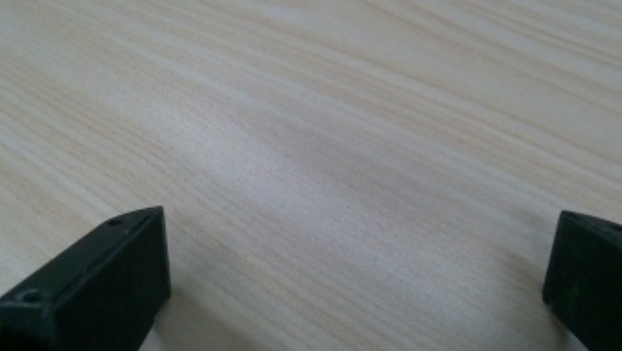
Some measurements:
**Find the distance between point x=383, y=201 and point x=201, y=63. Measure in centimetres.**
~7.6 cm

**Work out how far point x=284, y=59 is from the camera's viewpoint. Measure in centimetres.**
~13.5 cm

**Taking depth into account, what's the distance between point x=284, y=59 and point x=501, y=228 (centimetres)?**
~8.5 cm

